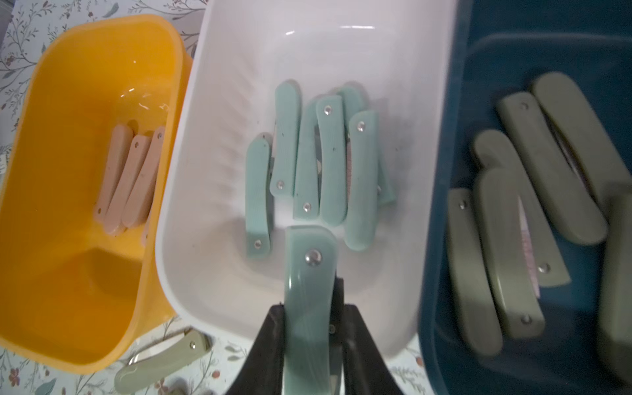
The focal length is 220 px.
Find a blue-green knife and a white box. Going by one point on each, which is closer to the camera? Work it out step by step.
Blue-green knife: at (309, 270), depth ≈ 8.3 cm
White box: at (342, 51), depth ≈ 19.9 cm
Depths: 8.3 < 19.9
Answer: blue-green knife
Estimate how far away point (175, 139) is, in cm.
15.3
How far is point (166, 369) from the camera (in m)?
0.19
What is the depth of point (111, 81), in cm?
23.9
